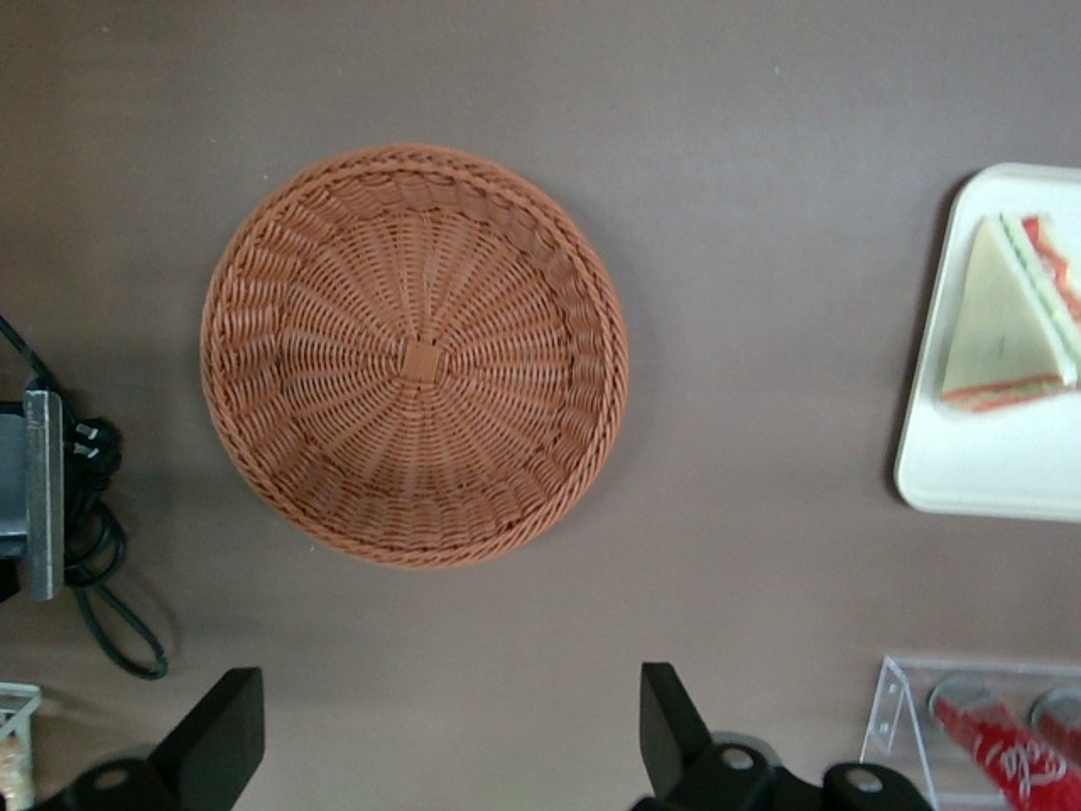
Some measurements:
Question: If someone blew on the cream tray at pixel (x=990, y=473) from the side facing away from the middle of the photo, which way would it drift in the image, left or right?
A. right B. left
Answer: B.

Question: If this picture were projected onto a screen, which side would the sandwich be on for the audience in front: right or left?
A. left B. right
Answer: B.

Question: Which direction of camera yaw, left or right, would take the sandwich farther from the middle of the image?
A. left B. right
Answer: A.

